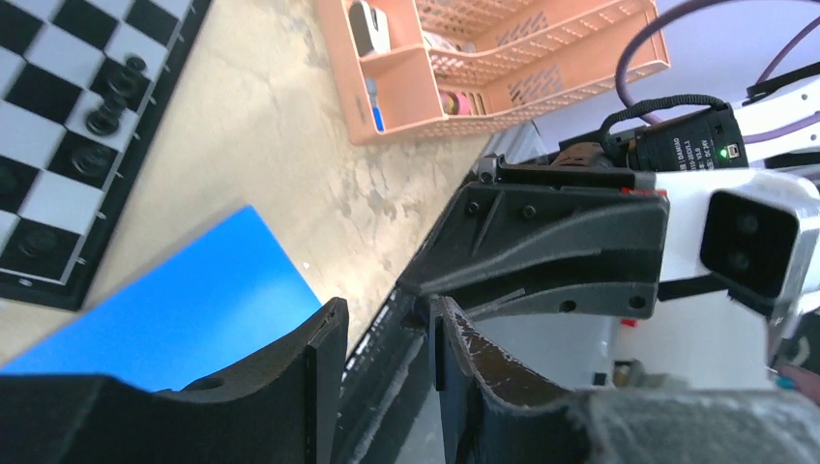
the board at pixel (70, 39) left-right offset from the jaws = left: 224 millimetres
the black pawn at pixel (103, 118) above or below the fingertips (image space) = above
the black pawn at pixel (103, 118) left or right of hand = left
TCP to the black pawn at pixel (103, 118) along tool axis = 162 millimetres
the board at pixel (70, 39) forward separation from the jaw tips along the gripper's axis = 202 millimetres
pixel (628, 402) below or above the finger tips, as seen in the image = below
